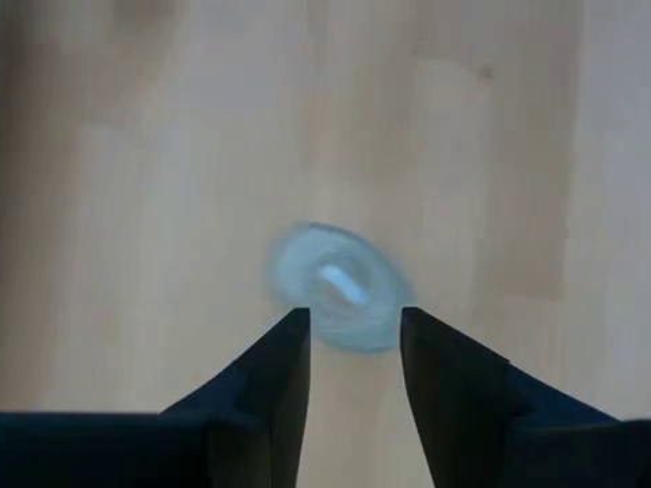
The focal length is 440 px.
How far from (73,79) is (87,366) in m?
0.171

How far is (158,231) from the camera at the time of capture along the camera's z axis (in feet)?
0.821

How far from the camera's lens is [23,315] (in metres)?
0.249

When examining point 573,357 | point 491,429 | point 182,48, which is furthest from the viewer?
point 182,48

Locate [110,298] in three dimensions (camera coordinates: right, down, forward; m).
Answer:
(-0.124, 0.032, 0.248)

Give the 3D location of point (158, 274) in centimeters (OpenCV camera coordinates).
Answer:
(-9.6, 1.7, 24.8)

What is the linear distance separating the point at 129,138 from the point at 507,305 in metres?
0.235

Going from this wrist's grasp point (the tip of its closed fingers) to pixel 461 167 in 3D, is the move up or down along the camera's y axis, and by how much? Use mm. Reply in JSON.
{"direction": "up", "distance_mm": 63}

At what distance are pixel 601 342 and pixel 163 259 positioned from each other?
244 mm

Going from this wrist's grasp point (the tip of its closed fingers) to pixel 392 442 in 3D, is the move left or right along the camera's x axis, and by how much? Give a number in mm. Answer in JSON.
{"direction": "right", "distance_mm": 29}

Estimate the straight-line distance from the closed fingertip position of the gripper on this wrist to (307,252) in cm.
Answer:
13.9

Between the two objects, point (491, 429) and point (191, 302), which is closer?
point (491, 429)

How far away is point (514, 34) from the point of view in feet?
0.829

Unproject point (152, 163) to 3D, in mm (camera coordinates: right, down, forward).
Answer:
(-101, -47, 254)

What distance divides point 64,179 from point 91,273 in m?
0.059

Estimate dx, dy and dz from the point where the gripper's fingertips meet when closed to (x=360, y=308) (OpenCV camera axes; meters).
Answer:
(0.012, 0.015, 0.133)

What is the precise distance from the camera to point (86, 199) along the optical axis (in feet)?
0.831

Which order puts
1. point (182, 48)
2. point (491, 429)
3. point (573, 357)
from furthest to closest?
point (182, 48), point (573, 357), point (491, 429)

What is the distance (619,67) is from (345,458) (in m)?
0.265

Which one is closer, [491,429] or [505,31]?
[491,429]

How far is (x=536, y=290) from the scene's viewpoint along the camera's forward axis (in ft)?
0.787

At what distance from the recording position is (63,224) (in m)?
0.253

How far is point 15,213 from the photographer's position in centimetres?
25.4

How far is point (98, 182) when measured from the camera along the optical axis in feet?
0.834

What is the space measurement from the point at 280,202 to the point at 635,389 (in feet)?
0.706

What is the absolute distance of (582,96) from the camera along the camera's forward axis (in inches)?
9.76

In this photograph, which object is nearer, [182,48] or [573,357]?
[573,357]
